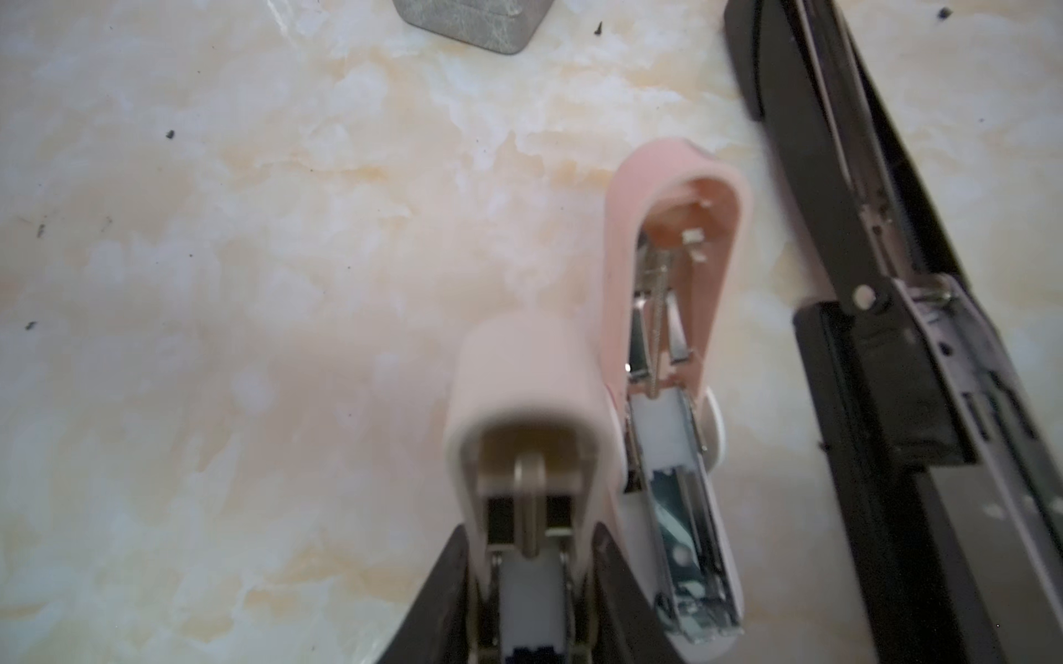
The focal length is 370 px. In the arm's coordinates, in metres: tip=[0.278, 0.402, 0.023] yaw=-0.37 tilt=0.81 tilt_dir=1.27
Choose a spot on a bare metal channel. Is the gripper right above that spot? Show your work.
Bare metal channel: pixel (684, 518)
Going straight down, the gripper lands at: (527, 536)
Error right in the image ≈ 0.040 m
Error up in the image ≈ 0.006 m
Image right, in the arm's axes = (cos(yaw), sin(yaw)) = (cos(-0.37), sin(-0.37)) = (0.932, -0.362)
Image up, in the arm's axes = (-sin(yaw), cos(yaw)) = (0.362, 0.932)
Move = error right · image right + error up · image up = 0.040 · (0.932, -0.362) + 0.006 · (0.362, 0.932) = (0.039, -0.009) m
Goal = tip + move = (0.278, 0.402) + (0.039, -0.009) = (0.317, 0.393) m
Length of the move = √(0.039² + (-0.009)²) = 0.040 m
Lined up (within 0.02 m)? 0.040 ≥ 0.02, so no
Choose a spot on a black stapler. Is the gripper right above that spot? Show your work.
Black stapler: pixel (920, 345)
Going straight down, the gripper lands at: (527, 536)
Error right in the image ≈ 0.098 m
Error up in the image ≈ 0.043 m
Image right, in the arm's axes = (cos(yaw), sin(yaw)) = (cos(-0.37), sin(-0.37)) = (0.932, -0.362)
Image up, in the arm's axes = (-sin(yaw), cos(yaw)) = (0.362, 0.932)
Move = error right · image right + error up · image up = 0.098 · (0.932, -0.362) + 0.043 · (0.362, 0.932) = (0.107, 0.005) m
Goal = tip + move = (0.278, 0.402) + (0.107, 0.005) = (0.385, 0.407) m
Length of the move = √(0.107² + 0.005²) = 0.107 m
Lined up (within 0.02 m)? 0.107 ≥ 0.02, so no
